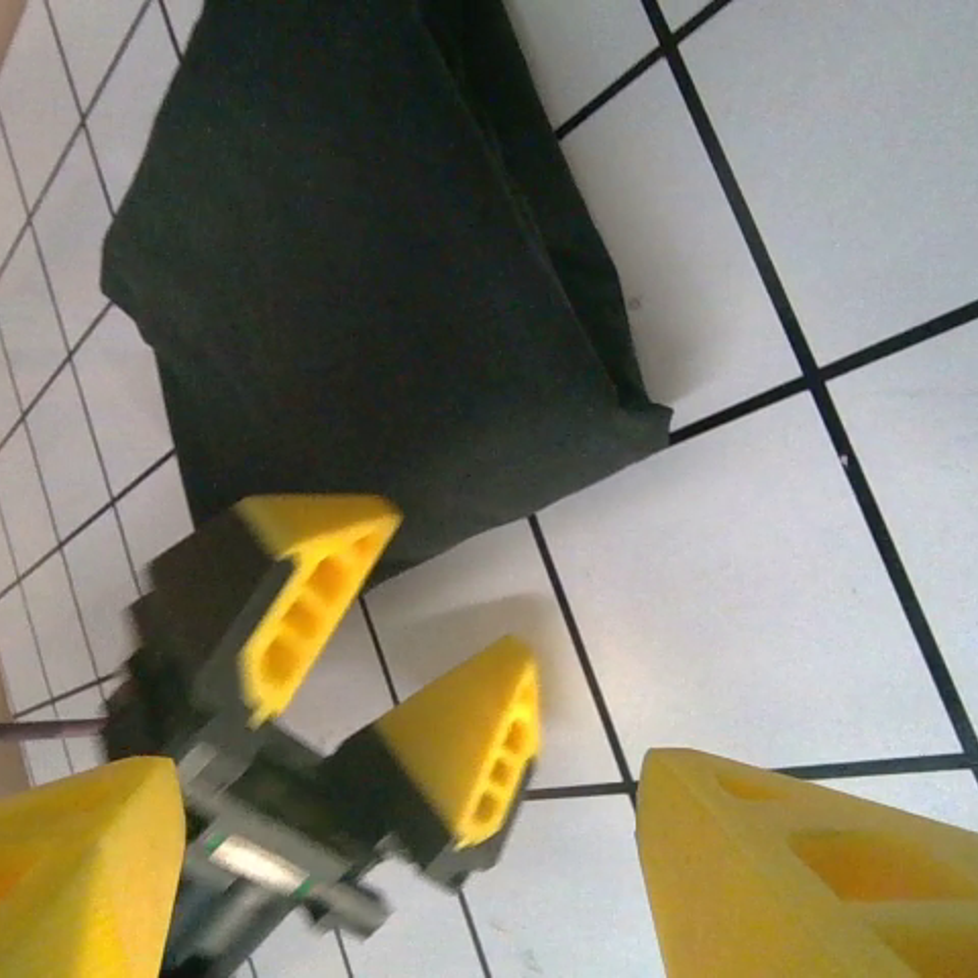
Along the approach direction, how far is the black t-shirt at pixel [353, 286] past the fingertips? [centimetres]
about 23.5 cm

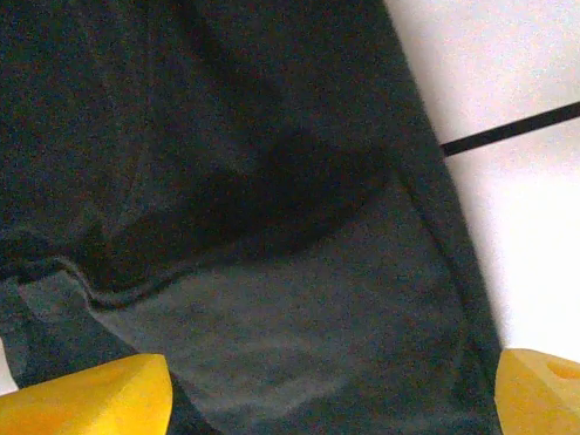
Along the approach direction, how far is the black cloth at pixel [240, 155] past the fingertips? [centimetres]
about 7.4 cm

